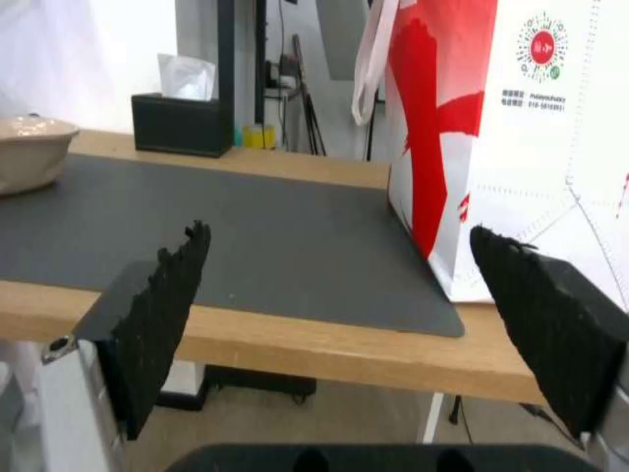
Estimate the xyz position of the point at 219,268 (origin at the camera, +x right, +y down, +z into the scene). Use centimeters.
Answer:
(-11.3, 2.8, 36.2)

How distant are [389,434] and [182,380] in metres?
0.850

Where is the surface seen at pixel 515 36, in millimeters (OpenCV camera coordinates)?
(173, -132, 278)

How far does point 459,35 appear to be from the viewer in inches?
11.71

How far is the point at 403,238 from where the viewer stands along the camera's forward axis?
467 millimetres

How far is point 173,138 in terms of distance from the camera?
0.738 meters

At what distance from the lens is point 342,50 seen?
6.321 ft

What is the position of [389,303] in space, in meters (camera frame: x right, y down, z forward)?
(0.075, 0.053, 0.336)

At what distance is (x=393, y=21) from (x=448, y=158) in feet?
0.421

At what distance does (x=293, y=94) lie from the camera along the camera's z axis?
97.40 inches

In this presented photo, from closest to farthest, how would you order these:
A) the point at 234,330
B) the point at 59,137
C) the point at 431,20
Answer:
1. the point at 234,330
2. the point at 431,20
3. the point at 59,137

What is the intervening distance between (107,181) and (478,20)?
590 mm

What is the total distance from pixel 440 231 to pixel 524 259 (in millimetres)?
253

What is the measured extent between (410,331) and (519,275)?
21.4 centimetres

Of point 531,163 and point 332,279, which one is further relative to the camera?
point 332,279

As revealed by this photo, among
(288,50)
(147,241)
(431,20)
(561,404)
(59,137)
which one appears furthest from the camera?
(288,50)

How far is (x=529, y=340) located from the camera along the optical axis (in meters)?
0.096

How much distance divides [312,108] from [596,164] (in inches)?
103.47

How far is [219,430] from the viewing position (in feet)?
4.067

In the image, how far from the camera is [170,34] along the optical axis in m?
0.826

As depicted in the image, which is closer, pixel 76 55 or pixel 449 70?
pixel 449 70

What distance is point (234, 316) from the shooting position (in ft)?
0.981
